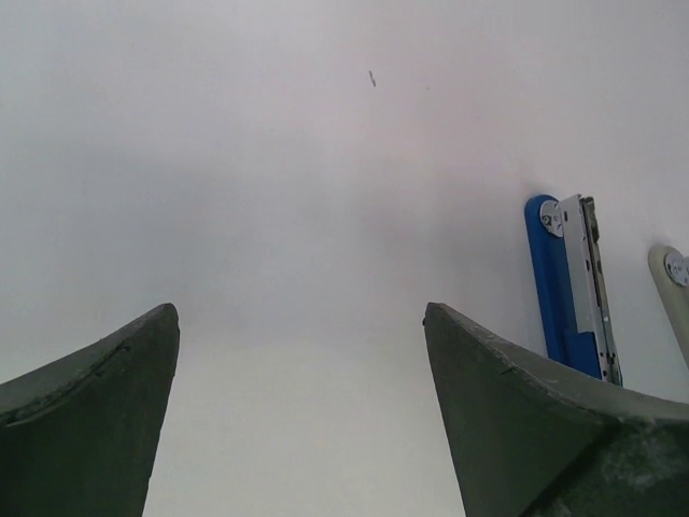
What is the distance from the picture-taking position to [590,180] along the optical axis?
39.5cm

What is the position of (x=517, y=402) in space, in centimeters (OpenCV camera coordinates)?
(3.2, 2.7, 8.8)

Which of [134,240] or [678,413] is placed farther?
[134,240]

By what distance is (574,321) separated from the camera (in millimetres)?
316

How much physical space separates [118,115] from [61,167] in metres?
0.043

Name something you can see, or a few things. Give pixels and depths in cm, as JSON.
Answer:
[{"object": "blue stapler", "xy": [558, 291], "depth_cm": 32.9}]

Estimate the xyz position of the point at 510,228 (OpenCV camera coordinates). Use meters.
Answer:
(0.118, -0.021, 0.341)

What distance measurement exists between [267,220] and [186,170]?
5.2cm

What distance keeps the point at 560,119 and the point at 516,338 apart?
20.5cm

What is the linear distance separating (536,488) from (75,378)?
8.5 centimetres

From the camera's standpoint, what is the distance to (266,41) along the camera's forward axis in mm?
303

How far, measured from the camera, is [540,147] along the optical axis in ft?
1.256

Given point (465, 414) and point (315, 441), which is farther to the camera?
point (315, 441)

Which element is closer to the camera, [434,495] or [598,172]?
[434,495]

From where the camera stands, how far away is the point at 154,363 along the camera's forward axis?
120 millimetres

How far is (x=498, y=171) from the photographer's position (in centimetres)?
35.4

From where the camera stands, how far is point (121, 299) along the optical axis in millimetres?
218

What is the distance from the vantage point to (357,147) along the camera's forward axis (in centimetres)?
30.7
